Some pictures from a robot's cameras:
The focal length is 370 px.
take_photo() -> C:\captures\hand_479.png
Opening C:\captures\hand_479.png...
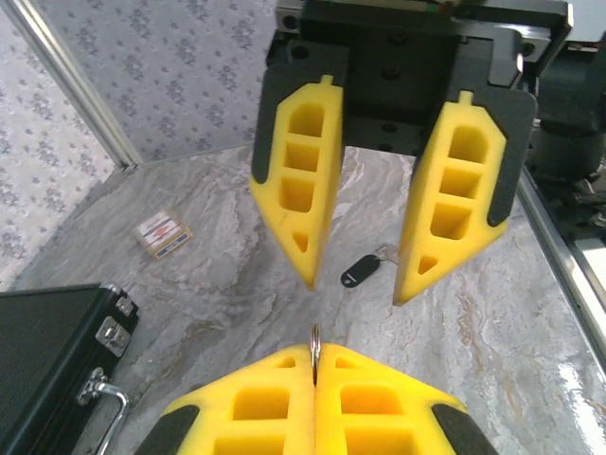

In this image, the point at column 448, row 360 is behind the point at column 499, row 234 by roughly 19 cm.
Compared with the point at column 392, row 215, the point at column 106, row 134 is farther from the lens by 34 cm.
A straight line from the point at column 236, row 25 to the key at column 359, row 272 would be 50 cm long.
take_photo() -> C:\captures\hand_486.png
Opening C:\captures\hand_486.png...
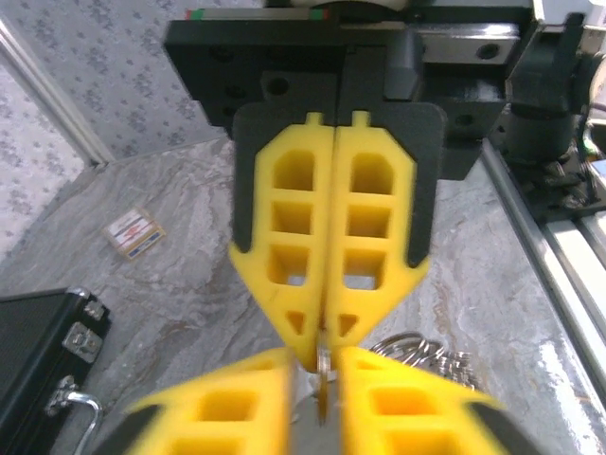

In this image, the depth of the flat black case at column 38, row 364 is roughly 33 cm.
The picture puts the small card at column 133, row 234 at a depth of 50 cm.
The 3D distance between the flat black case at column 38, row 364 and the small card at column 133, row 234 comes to 21 cm.
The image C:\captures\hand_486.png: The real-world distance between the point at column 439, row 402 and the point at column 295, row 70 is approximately 9 cm.
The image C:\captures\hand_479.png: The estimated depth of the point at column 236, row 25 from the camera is 64 cm.
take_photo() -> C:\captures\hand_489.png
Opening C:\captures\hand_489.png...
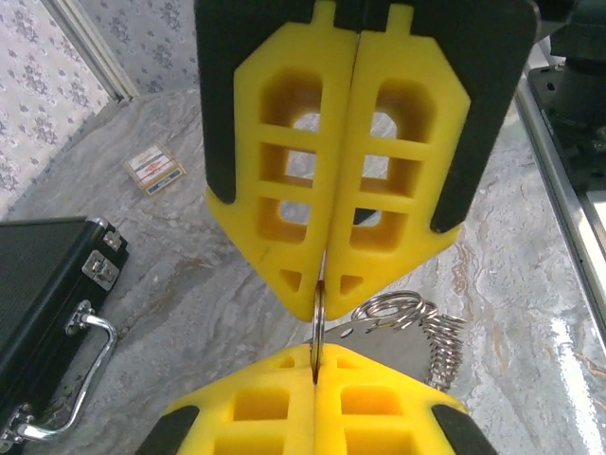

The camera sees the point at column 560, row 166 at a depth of 35 cm.
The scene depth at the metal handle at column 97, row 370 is 33 cm.
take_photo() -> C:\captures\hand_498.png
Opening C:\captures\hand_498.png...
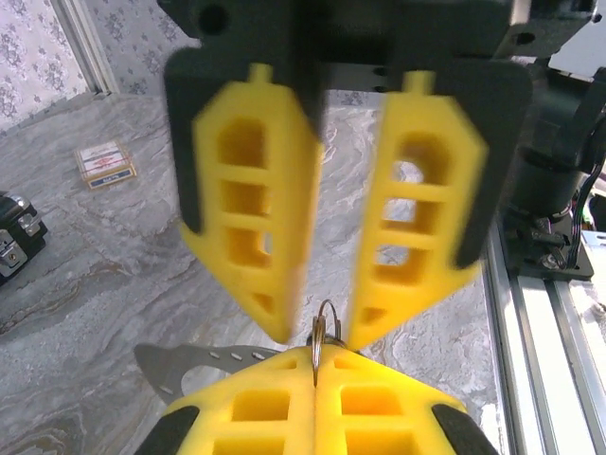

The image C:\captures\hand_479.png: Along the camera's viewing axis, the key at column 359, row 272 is 39 cm out.
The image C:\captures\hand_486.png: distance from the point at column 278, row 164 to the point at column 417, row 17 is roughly 6 cm
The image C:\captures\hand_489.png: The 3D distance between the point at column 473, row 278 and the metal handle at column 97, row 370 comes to 34 cm.
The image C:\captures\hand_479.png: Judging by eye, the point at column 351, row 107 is 15 cm from the camera.
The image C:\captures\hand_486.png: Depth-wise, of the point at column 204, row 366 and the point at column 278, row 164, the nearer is the point at column 278, row 164.
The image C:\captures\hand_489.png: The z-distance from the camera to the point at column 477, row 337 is 27 cm.
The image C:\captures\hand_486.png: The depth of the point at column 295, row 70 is 10 cm.
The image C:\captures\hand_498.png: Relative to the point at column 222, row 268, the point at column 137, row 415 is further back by 17 cm.
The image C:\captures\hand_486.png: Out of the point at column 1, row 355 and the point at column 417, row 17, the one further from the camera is the point at column 1, row 355.
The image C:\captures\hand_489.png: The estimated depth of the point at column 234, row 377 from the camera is 7 cm.
